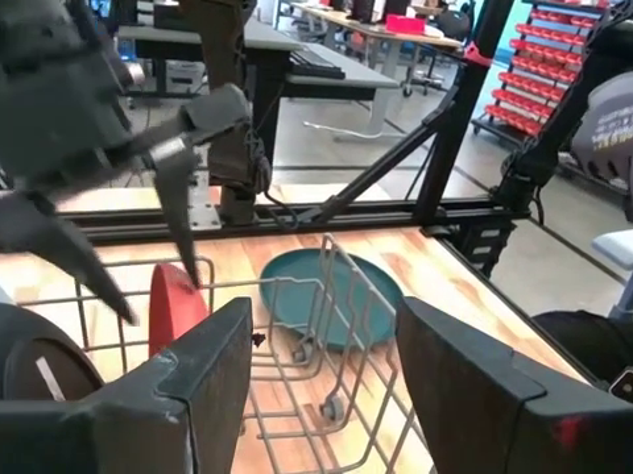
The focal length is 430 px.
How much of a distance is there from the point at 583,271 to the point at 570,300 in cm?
35.6

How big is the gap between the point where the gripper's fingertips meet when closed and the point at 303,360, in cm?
40.5

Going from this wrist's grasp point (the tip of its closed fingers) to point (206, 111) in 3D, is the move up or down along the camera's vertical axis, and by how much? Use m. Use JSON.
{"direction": "up", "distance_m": 0.089}

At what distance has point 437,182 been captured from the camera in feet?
2.595

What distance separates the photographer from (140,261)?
1.221ft

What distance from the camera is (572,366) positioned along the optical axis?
578 mm

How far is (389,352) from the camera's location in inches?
20.55

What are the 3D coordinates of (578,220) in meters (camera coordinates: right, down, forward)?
(1.720, -0.107, 2.901)

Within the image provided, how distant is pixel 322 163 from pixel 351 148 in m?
0.464

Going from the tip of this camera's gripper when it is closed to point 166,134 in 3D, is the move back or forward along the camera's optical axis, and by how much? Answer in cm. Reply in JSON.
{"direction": "forward", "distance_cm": 12.1}

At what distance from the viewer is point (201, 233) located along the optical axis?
2.164 feet

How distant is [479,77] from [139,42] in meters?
0.729

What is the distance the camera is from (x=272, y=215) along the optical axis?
725mm

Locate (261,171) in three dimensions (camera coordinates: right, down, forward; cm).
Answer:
(-8.5, -9.9, 65.0)

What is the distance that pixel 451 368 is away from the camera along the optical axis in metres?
0.081

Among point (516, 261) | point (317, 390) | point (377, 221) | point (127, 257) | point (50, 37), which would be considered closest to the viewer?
point (50, 37)

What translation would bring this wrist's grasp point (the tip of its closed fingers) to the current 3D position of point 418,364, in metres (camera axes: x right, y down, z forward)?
(0.019, 0.008, -0.013)

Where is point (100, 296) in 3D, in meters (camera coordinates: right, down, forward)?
(-0.123, 0.034, 0.235)

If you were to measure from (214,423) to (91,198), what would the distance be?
0.747m

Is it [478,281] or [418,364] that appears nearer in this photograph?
[418,364]

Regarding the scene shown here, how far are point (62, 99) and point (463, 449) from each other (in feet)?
0.673

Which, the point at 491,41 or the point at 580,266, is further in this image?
the point at 580,266

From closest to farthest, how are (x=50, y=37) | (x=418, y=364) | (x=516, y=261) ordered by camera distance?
(x=418, y=364) < (x=50, y=37) < (x=516, y=261)

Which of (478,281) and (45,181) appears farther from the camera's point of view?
(478,281)

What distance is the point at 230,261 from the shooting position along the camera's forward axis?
0.632m

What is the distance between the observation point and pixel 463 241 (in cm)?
89.8

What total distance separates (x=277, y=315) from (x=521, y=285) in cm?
189.8
